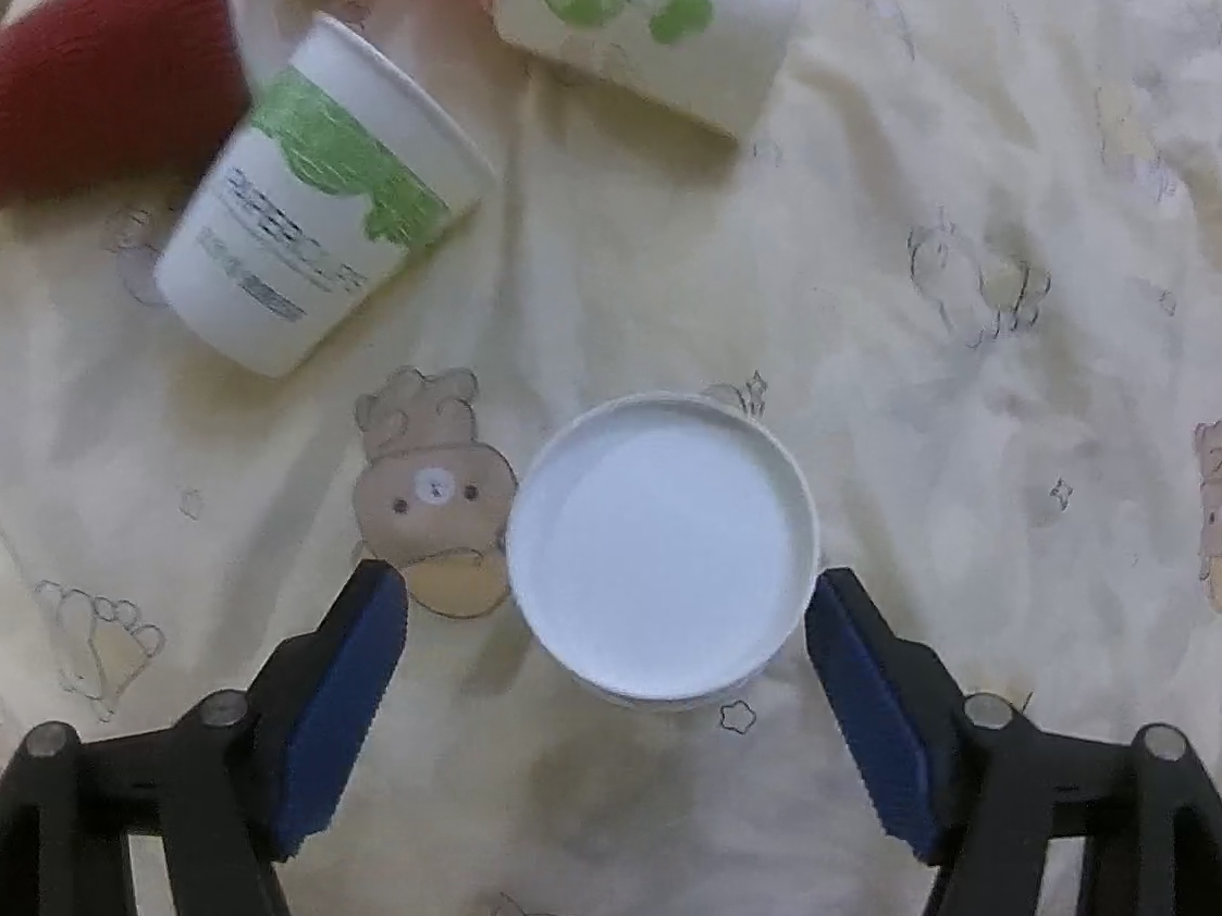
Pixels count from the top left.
Input: Depth comparison between the bedspread located at (1079, 251) and the cup located at (663, 527): which is farther?
Output: The bedspread.
Input: How much is the width of the cup located at (663, 527)?
Output: 0.054 meters.
